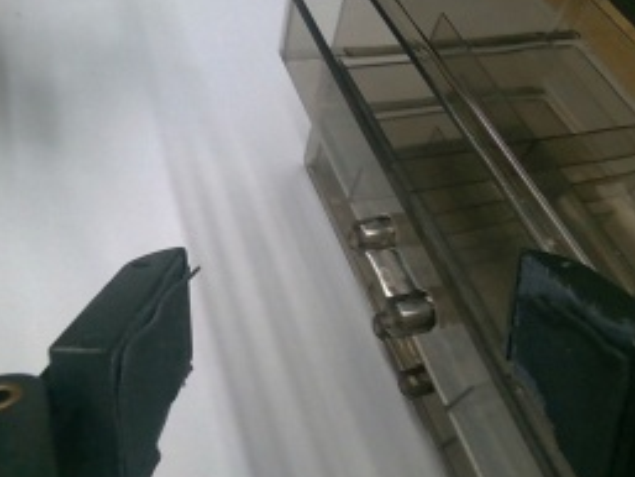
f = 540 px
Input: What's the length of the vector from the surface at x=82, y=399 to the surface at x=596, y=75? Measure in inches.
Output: 10.3 inches
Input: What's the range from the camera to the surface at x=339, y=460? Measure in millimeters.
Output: 198 millimeters
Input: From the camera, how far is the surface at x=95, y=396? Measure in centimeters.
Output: 6.7 centimeters
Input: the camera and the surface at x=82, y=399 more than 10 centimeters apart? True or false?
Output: false
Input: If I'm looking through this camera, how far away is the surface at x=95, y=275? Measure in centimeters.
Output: 22.3 centimeters
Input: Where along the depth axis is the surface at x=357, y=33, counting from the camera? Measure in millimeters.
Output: 204 millimeters
